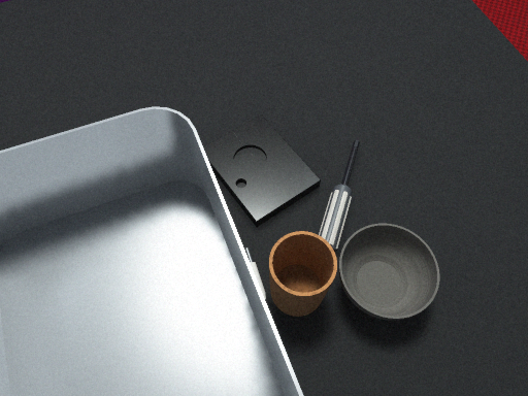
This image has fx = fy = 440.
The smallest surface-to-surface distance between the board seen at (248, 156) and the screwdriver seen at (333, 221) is 0.6 inches.
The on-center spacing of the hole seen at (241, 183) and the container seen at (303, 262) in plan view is 5.1 inches.
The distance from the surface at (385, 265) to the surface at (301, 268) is 3.4 inches.
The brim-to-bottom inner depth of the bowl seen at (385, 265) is 1.6 inches.
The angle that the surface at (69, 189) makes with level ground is 90 deg.
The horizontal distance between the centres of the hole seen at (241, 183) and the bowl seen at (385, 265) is 7.0 inches.
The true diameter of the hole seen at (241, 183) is 0.5 inches.
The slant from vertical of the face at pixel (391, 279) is 90 deg.
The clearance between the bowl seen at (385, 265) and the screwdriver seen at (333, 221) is 0.6 inches.
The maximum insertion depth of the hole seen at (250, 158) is 0.2 inches.
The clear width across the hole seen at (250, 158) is 1.5 inches.
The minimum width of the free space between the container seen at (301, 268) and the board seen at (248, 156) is 2.1 inches.
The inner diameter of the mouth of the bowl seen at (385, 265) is 3.4 inches.
